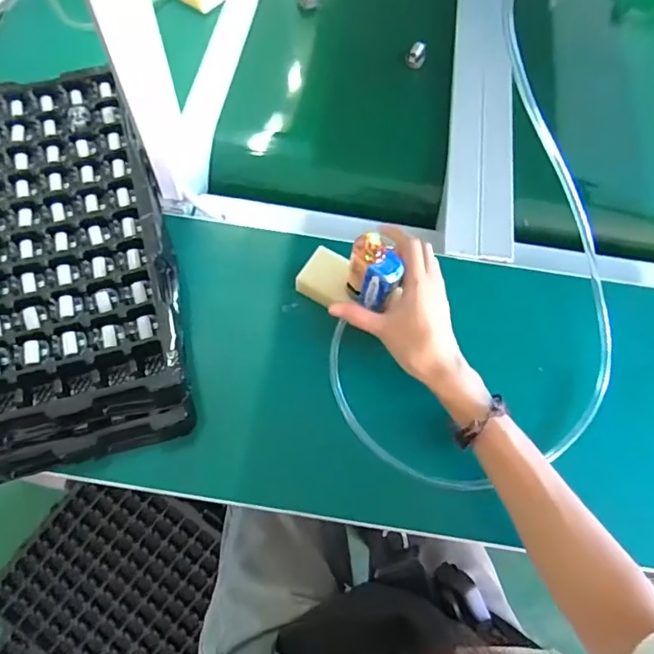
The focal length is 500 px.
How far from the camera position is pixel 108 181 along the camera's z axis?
51.6 centimetres

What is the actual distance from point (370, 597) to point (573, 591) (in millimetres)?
174

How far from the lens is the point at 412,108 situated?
0.692 metres

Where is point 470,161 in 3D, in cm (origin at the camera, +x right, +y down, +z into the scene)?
(18.1, -20.9, 62.5)

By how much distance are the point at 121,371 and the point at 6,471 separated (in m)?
0.129

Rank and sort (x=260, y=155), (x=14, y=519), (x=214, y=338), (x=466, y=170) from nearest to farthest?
(x=214, y=338) → (x=466, y=170) → (x=260, y=155) → (x=14, y=519)

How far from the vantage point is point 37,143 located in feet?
1.756

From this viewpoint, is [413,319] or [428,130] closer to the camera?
[413,319]

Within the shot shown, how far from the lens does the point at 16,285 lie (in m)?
0.471

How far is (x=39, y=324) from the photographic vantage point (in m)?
0.455

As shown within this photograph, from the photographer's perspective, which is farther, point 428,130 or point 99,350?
point 428,130

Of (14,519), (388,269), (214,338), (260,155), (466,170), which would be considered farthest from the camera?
(14,519)

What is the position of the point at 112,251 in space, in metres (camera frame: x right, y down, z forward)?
(-0.210, -0.074, 0.486)

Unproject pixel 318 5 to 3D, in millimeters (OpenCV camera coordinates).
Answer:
(-13, -492, 758)

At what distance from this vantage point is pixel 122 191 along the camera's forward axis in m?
0.512

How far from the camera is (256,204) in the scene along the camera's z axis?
63.4cm

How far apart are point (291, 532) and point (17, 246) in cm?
42.9

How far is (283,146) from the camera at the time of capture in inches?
27.30

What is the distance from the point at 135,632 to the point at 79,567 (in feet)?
0.533

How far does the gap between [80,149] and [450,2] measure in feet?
1.958

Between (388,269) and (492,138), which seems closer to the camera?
(388,269)

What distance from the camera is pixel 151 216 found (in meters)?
0.498

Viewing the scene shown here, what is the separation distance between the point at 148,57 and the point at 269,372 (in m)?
0.310
